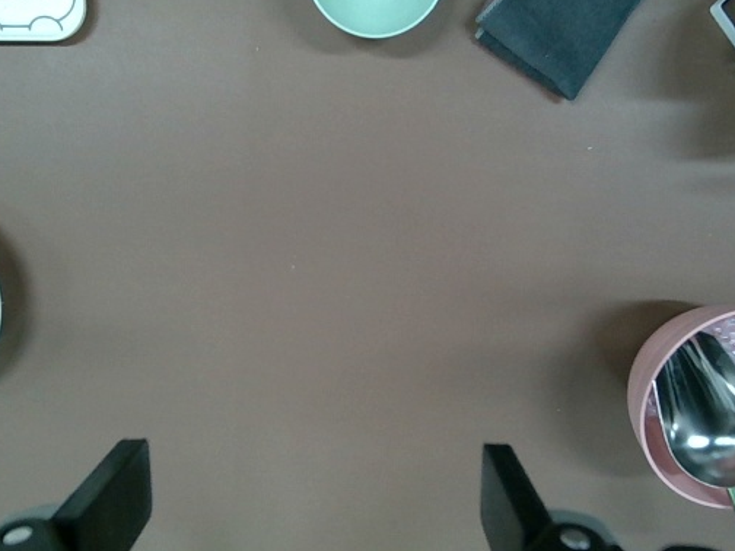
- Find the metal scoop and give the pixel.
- (719,426)
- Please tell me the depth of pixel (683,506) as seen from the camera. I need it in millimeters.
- around 644 millimetres
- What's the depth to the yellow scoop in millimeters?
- No yellow scoop in view, so I can't say.
